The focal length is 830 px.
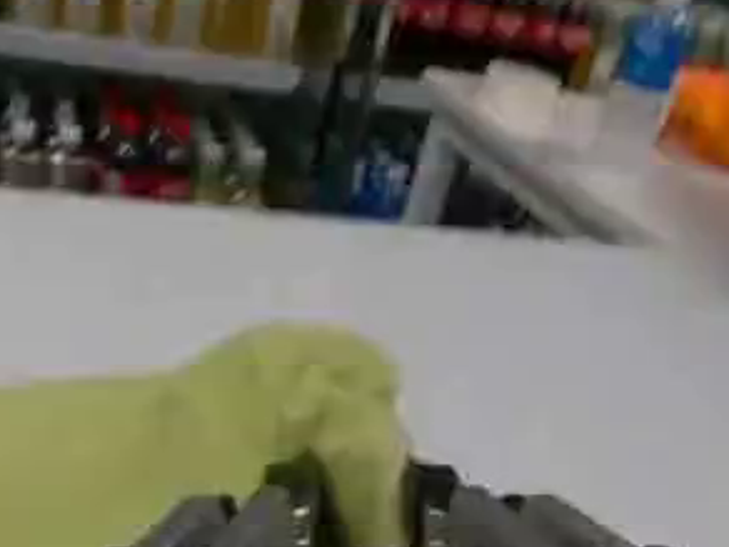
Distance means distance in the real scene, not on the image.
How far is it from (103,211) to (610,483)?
0.34 meters

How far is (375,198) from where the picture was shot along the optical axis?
1448mm

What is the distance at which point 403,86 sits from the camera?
1.31 m

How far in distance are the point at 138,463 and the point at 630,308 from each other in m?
0.40

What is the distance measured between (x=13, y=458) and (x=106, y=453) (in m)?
0.03

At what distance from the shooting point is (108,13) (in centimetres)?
116.5

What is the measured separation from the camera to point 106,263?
460 millimetres

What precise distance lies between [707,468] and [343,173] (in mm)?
940

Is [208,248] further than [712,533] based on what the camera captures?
Yes

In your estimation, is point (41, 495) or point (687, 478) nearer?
point (41, 495)

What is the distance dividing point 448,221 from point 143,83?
57.4 cm

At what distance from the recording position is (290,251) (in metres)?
0.54

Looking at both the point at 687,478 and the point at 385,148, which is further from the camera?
the point at 385,148

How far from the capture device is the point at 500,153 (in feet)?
3.38

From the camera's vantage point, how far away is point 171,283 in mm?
458

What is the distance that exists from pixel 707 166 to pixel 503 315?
70.5 cm

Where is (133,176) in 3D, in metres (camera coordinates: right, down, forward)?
(-0.357, -0.150, 1.251)

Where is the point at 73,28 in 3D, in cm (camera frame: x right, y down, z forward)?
(-41.5, -34.8, 114.7)

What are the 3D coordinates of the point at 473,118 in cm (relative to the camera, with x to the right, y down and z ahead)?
(13.9, -20.0, 107.9)

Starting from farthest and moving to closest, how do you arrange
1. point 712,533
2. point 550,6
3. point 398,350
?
1. point 550,6
2. point 398,350
3. point 712,533

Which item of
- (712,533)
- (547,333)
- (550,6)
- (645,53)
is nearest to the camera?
(712,533)

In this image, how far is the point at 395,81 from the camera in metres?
1.30

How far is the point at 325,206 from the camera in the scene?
52.48 inches
